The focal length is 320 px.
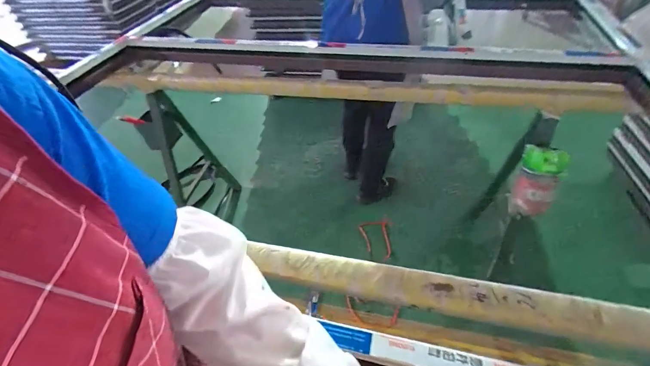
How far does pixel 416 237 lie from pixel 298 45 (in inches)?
42.27

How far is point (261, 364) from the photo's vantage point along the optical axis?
0.954 feet

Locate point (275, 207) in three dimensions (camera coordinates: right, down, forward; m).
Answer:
(-0.301, 0.151, 1.979)

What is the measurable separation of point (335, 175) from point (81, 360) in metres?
1.81

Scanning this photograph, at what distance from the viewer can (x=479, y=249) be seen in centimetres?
146.4

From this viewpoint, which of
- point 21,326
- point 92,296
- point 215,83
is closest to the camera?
point 21,326

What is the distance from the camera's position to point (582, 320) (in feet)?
1.46

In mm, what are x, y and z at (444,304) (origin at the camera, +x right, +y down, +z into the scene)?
(176, 178, 477)

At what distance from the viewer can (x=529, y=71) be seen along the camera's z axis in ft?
2.97

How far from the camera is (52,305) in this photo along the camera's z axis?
0.519ft

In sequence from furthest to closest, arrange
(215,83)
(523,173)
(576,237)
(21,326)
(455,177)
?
(455,177), (576,237), (215,83), (523,173), (21,326)

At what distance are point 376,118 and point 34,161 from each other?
5.185 feet

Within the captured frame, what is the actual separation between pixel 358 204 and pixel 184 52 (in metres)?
1.14

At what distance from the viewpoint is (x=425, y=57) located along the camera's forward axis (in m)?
0.94

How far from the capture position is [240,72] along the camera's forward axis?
3.753 ft

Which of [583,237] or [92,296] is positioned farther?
[583,237]

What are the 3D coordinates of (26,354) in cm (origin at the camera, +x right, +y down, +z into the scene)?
(-13.6, 7.8, 14.8)

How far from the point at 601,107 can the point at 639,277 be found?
3.017 feet

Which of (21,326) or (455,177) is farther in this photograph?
(455,177)

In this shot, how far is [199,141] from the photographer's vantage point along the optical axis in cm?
161.1

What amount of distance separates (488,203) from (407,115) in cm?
62.3

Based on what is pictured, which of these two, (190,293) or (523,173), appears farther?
(523,173)

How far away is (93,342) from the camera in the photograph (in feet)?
0.56
